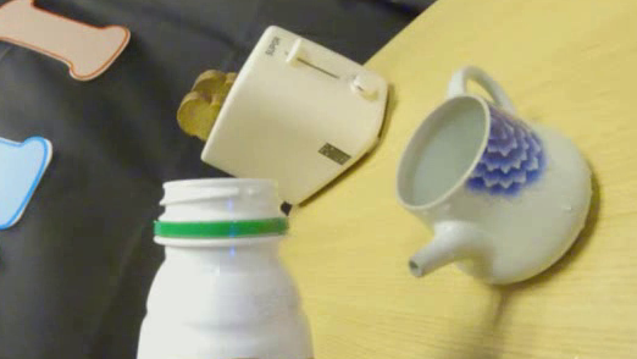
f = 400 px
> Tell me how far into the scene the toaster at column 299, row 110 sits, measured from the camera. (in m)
~0.397 m
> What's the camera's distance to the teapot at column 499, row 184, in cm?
~13.2 cm
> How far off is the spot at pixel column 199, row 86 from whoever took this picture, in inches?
~18.4 in
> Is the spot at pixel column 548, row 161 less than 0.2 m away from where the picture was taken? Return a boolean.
true
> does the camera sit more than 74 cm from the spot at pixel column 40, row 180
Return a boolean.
false
